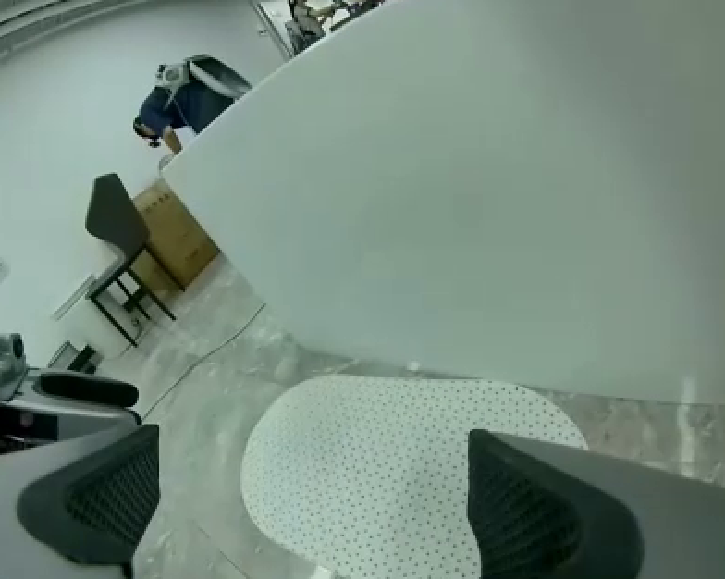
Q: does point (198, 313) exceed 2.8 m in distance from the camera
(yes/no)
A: no
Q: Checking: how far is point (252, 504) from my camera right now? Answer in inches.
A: 18.1 in
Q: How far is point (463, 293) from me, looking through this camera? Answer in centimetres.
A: 37.9 cm
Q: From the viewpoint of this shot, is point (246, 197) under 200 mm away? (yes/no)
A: no
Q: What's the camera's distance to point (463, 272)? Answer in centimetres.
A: 35.2 cm
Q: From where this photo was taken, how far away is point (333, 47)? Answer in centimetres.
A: 20.5 cm
